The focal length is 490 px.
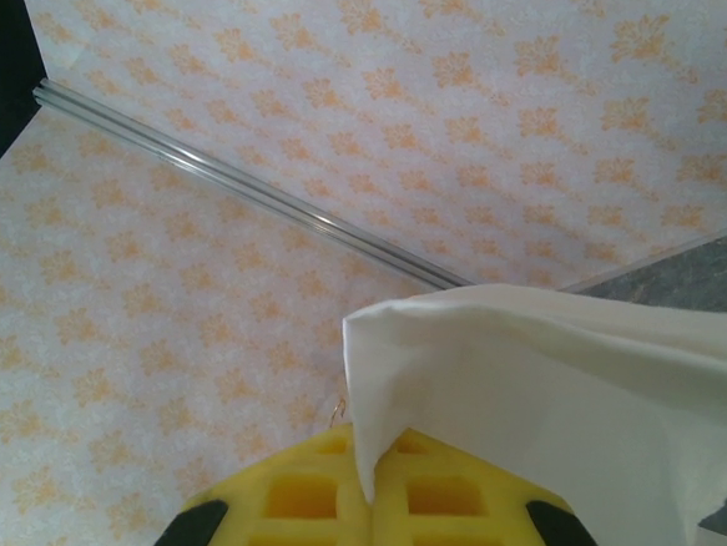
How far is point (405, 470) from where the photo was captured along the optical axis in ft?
0.236

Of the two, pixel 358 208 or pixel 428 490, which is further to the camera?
pixel 358 208

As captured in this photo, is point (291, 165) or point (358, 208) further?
point (358, 208)

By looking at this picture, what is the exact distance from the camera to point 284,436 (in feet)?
2.608

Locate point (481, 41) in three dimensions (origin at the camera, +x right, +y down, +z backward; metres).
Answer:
(0.126, -0.246, -0.508)

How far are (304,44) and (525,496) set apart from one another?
0.606 m

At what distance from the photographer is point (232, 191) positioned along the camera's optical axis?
87.7 centimetres

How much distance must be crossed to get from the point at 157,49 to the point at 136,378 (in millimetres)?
474

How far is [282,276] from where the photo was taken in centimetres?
87.3

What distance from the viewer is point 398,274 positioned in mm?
963

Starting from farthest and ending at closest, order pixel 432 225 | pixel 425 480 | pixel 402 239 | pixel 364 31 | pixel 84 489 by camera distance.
pixel 402 239 > pixel 432 225 > pixel 84 489 > pixel 364 31 > pixel 425 480

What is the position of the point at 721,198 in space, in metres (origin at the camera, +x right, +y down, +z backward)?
(0.448, -0.093, -0.592)

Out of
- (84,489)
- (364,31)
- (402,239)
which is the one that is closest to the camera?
(364,31)

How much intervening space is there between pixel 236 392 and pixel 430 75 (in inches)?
21.85

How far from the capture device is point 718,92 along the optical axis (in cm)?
47.5

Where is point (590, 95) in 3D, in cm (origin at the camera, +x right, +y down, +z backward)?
(25.0, -19.6, -52.4)

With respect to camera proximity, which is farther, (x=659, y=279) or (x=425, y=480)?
(x=659, y=279)

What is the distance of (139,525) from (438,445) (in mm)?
761

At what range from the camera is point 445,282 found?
976mm

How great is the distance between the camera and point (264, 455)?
775mm

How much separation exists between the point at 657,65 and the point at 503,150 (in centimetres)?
20.4

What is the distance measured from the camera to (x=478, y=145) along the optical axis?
64.4 centimetres

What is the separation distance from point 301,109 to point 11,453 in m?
0.606
